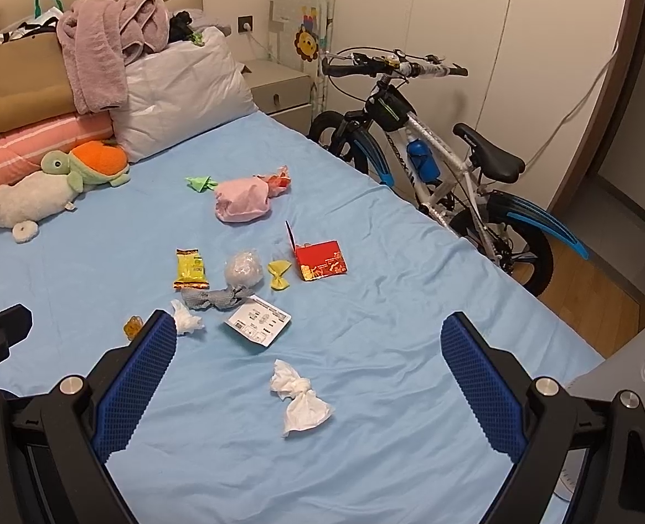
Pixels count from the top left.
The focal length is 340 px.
Input: Distance, the twisted white tissue @ (301, 398) to the blue bed @ (365, 476), in mm? No need to be exact. Just the number.
Output: 152
Input: distance from camera to the flat printed card @ (258, 320), in mm? No need to be exact. Just the number.
Output: 574
Input: Which lies at a shorter distance from the camera: point (319, 120) or the twisted white tissue @ (301, 398)?
Output: twisted white tissue @ (301, 398)
Input: From this vantage point, how far off is the blue bed @ (365, 476), in mm? No need to be exact. Just the number.
Output: 419
Input: Where along the depth axis is point (325, 404), counting from the camera, in mm? No need to be exact. Just the number.
Output: 460
Input: How much further away from here is point (550, 180) than point (289, 319), in mm? No need to be exact. Just the number.
Output: 454
Input: Of point (135, 481) and point (591, 194), which one is farther from the camera?
Output: point (591, 194)
